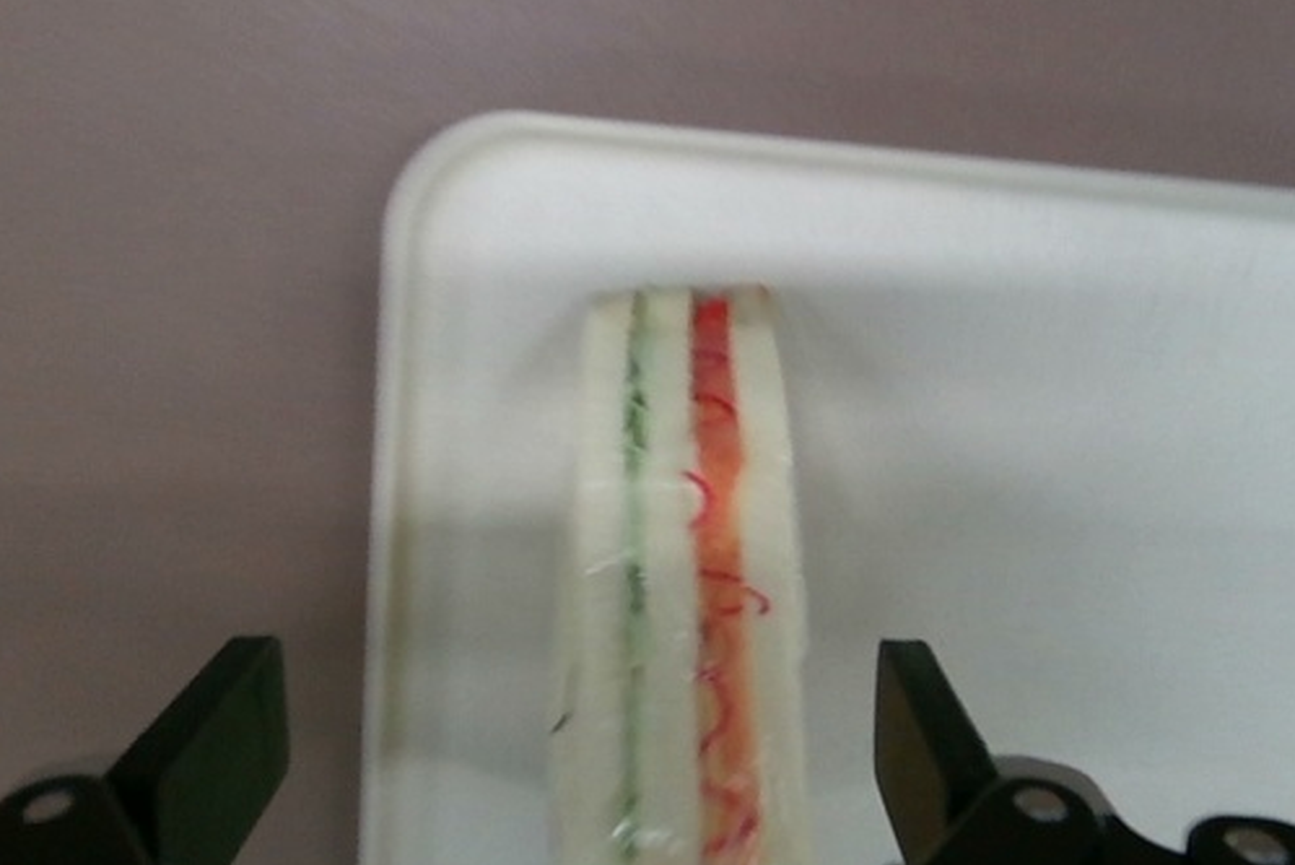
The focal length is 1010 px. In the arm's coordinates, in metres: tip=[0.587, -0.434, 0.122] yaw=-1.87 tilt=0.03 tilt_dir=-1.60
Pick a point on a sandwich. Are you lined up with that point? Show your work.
Sandwich: at (686, 575)
Going straight down, the gripper lands at: (600, 515)
Offset right in the image ≈ 0.018 m
Offset up in the image ≈ -0.009 m
Image right, in the arm's axes = (cos(yaw), sin(yaw)) = (cos(-1.87), sin(-1.87)) = (-0.295, -0.956)
Image up, in the arm's axes = (-sin(yaw), cos(yaw)) = (0.956, -0.295)
Move = offset right · image right + offset up · image up = 0.018 · (-0.295, -0.956) + (-0.009) · (0.956, -0.295) = (-0.014, -0.015) m
Target = tip + move = (0.587, -0.434) + (-0.014, -0.015) = (0.573, -0.449) m
Length of the move = √((-0.014)² + (-0.015)²) = 0.021 m
Lined up (within 0.02 m)? 0.021 ≥ 0.02, so no
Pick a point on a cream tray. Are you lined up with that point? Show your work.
Cream tray: at (1122, 474)
Going straight down, the gripper lands at: (600, 515)
Offset right in the image ≈ 0.148 m
Offset up in the image ≈ -0.011 m, ignoring height (the point only appears above the landing spot because of the viewpoint)
Image right, in the arm's axes = (cos(yaw), sin(yaw)) = (cos(-1.87), sin(-1.87)) = (-0.295, -0.956)
Image up, in the arm's axes = (-sin(yaw), cos(yaw)) = (0.956, -0.295)
Move = offset right · image right + offset up · image up = 0.148 · (-0.295, -0.956) + (-0.011) · (0.956, -0.295) = (-0.054, -0.138) m
Target = tip + move = (0.587, -0.434) + (-0.054, -0.138) = (0.533, -0.572) m
Length of the move = √((-0.054)² + (-0.138)²) = 0.148 m
Lined up (within 0.02 m)? 0.148 ≥ 0.02, so no
